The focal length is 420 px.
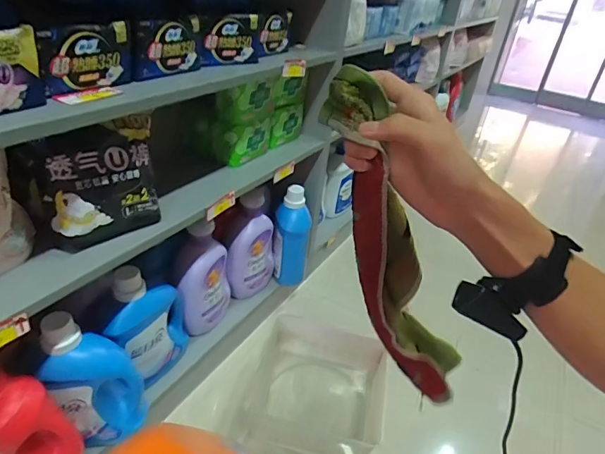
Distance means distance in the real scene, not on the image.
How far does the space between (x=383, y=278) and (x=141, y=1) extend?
1.926 ft

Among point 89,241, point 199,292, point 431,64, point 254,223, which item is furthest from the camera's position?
point 431,64

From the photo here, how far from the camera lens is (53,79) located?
1.780 feet

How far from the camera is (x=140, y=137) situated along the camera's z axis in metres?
0.693

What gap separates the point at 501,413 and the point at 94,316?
107.7 centimetres

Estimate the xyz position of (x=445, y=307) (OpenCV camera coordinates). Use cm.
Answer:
(38.0, 21.4, 110.6)

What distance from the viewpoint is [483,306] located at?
1.250 ft

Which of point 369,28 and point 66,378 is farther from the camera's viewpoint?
point 369,28

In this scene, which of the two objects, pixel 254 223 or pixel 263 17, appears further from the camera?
pixel 254 223

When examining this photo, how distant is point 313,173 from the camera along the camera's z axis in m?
1.434

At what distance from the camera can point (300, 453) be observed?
0.928 m

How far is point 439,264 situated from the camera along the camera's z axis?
1.020 m

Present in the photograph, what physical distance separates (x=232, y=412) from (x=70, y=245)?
65.4 cm

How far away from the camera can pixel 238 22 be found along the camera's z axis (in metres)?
0.772

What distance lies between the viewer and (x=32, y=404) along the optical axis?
2.147 ft

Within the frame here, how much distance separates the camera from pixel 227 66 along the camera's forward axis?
810mm

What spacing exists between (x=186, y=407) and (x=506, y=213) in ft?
3.117

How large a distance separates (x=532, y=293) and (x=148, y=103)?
570 mm

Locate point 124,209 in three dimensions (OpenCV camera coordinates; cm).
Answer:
(-29.3, -3.0, 68.7)

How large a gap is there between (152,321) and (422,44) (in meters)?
1.532

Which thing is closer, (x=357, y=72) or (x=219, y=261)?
(x=357, y=72)

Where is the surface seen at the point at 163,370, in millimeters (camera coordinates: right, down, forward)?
(-312, 323, 939)

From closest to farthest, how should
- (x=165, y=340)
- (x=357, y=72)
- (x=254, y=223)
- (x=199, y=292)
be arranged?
(x=357, y=72)
(x=165, y=340)
(x=199, y=292)
(x=254, y=223)
